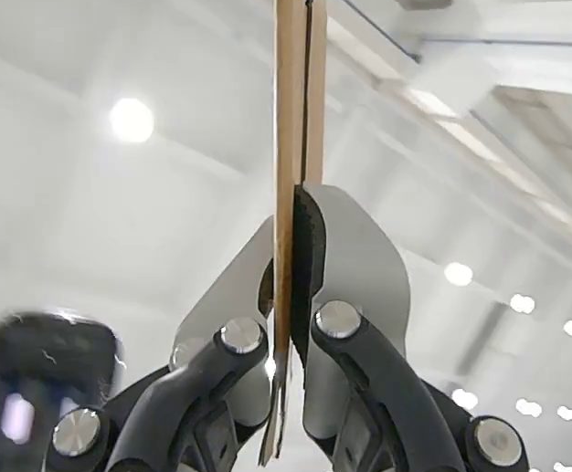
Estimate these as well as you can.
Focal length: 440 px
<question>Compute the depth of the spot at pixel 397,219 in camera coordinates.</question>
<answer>The depth is 3.776m.</answer>
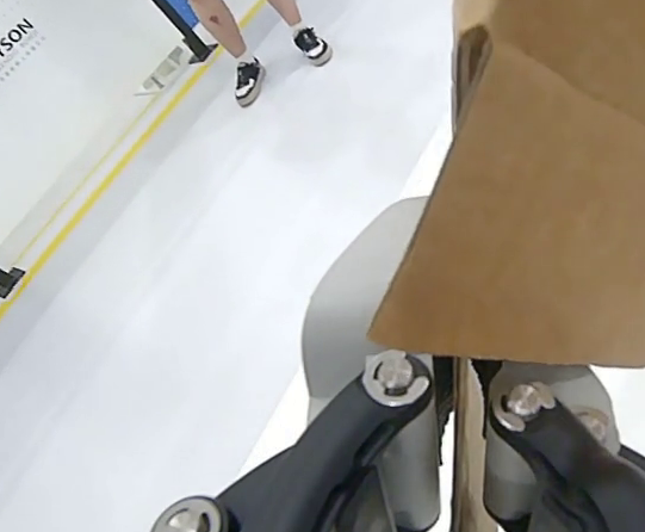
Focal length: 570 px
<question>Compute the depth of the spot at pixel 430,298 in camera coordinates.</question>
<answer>The depth is 0.079m.</answer>
